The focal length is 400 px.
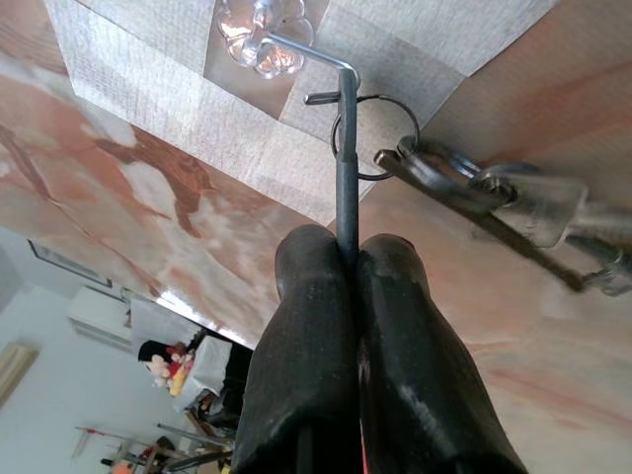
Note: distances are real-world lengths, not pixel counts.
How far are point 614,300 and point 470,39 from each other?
86 mm

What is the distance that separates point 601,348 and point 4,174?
0.894 ft

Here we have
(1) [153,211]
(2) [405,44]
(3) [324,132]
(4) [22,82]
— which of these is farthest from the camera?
(1) [153,211]

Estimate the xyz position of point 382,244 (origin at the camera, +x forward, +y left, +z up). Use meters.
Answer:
(0.093, -0.015, -0.002)

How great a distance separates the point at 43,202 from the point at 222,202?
4.66 inches

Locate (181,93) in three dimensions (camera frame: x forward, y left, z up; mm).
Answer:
(118, 41, 42)

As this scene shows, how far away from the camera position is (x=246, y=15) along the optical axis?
0.093 metres

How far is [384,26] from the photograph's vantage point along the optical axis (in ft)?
0.275

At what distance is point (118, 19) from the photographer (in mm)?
105

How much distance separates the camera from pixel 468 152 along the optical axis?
3.80 inches

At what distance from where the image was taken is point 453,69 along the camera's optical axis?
0.086 metres

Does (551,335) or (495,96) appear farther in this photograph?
(551,335)

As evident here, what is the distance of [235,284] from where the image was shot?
8.63 inches

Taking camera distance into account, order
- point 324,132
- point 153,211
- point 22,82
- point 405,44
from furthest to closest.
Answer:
point 153,211 > point 22,82 > point 324,132 > point 405,44

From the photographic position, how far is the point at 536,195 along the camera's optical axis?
0.317 feet

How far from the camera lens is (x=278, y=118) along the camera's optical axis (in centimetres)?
11.3

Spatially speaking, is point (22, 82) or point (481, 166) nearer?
point (481, 166)

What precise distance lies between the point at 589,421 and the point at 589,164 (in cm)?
16.0

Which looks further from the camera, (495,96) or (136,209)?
(136,209)

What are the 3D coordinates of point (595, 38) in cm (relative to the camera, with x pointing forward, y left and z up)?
(7.1, -4.9, 3.5)

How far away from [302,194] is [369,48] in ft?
0.191

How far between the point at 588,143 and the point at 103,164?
0.540ft

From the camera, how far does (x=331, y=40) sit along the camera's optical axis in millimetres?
89
